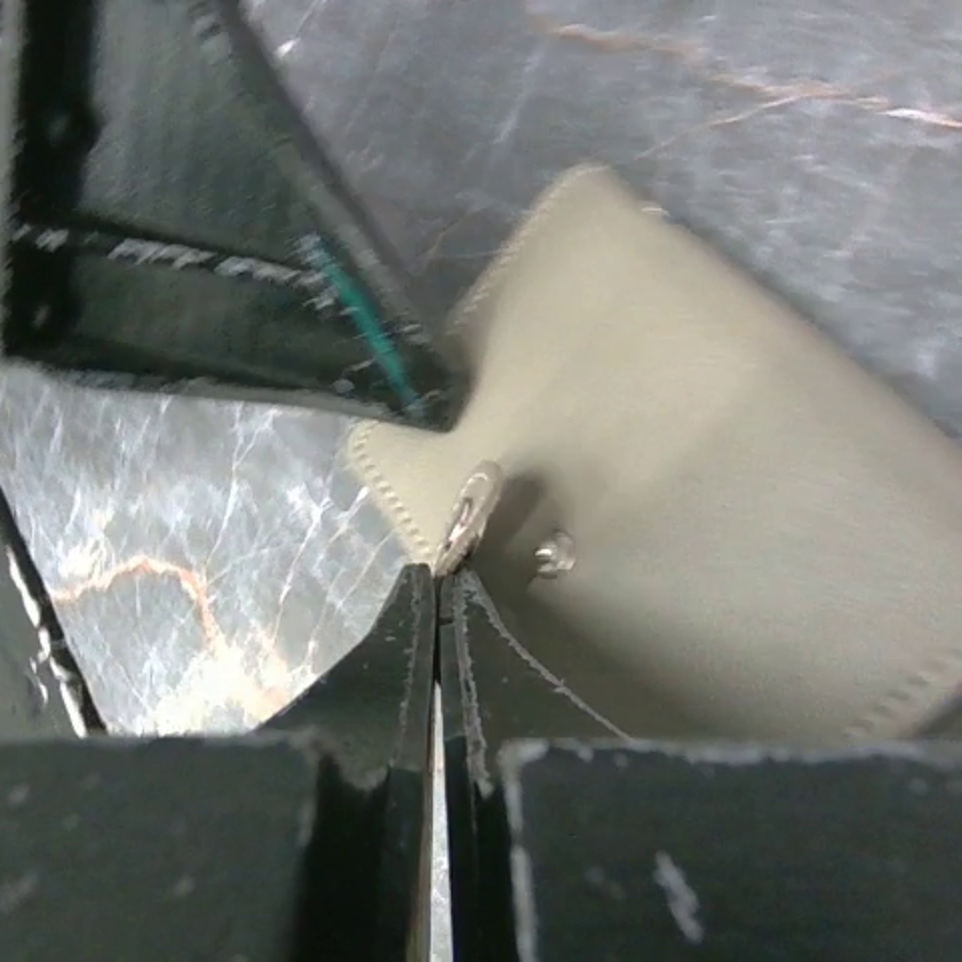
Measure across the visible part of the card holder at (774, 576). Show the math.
Actual size ≈ 10.9 cm
Edges: (455, 318), (951, 718)
Size in pixels = √((951 − 455)² + (718 − 318)²) = 637 px
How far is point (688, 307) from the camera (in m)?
0.146
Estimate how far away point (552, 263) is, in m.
0.162
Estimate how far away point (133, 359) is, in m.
0.148
